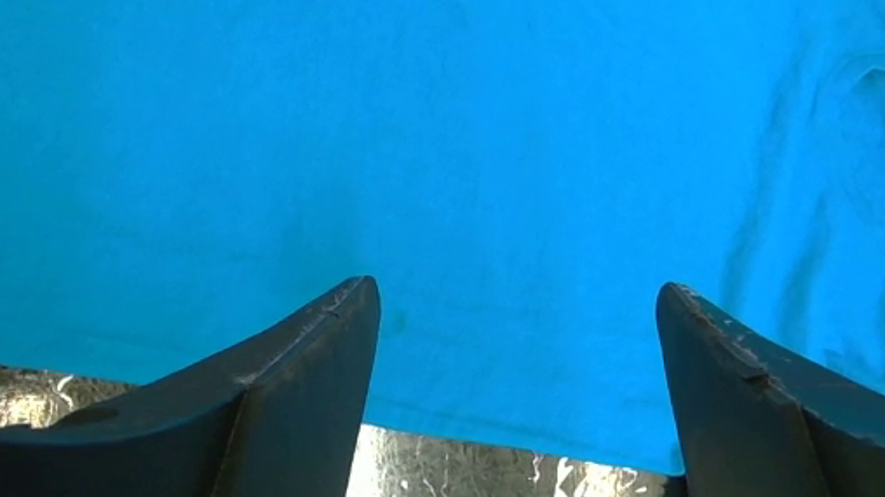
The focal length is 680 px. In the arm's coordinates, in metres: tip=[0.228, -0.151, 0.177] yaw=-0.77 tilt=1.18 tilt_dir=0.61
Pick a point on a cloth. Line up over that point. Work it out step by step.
Cloth: pixel (472, 51)
Going straight down, the gripper lands at: (361, 354)
Gap right in the picture ≈ 0.044 m
Gap up in the picture ≈ 0.154 m
Picture right, in the arm's axes = (cos(yaw), sin(yaw)) = (cos(-0.77), sin(-0.77)) = (0.718, -0.696)
Picture up, in the arm's axes = (-sin(yaw), cos(yaw)) = (0.696, 0.718)
Move = gap right * picture right + gap up * picture up = 0.044 * (0.718, -0.696) + 0.154 * (0.696, 0.718) = (0.139, 0.080) m
Target = tip + move = (0.228, -0.151) + (0.139, 0.080) = (0.367, -0.071) m
Distance to move = sqrt(0.139^2 + 0.080^2) = 0.160 m
Already lined up (within 0.02 m)? 0.160 >= 0.02, so no
